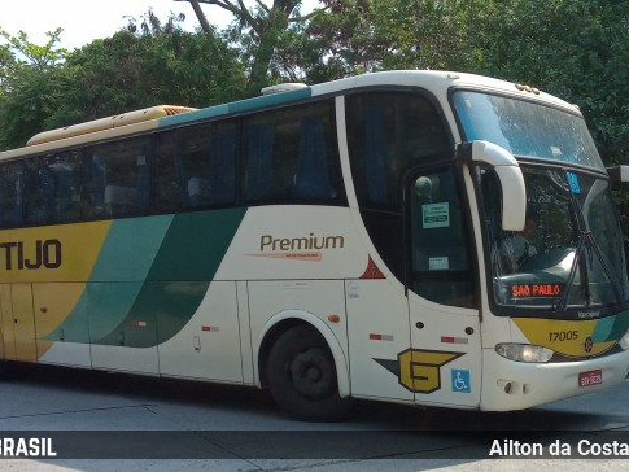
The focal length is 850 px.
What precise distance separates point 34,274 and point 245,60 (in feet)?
33.9

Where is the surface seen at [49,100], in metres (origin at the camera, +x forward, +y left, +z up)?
(21.54, 6.75, 3.46)

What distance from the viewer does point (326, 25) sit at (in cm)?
2107

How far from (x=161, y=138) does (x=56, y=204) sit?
237 cm

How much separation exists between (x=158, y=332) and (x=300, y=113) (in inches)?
133

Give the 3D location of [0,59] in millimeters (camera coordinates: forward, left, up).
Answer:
(36256, 13518, 7632)

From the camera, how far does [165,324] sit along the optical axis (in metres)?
10.5

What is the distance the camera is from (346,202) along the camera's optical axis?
8595 millimetres

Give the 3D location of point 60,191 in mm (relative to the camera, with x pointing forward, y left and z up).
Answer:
(11971, 3603, 635)

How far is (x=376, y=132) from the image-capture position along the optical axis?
8.43 m

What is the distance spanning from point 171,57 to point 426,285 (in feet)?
46.9

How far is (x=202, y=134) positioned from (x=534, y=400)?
4.93 meters

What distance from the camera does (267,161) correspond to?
369 inches

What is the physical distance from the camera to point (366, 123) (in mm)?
8517

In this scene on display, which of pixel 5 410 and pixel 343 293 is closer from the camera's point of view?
pixel 343 293

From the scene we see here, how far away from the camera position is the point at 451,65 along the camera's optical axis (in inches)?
602

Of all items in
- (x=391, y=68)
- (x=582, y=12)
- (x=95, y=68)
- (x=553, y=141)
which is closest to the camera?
(x=553, y=141)

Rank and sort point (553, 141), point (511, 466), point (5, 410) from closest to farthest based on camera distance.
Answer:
1. point (511, 466)
2. point (553, 141)
3. point (5, 410)

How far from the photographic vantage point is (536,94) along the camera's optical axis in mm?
8793

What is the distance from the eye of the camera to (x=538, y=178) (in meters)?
8.13

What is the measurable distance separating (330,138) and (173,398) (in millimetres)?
4508

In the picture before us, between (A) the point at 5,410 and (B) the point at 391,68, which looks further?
(B) the point at 391,68

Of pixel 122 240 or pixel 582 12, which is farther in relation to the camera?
pixel 582 12
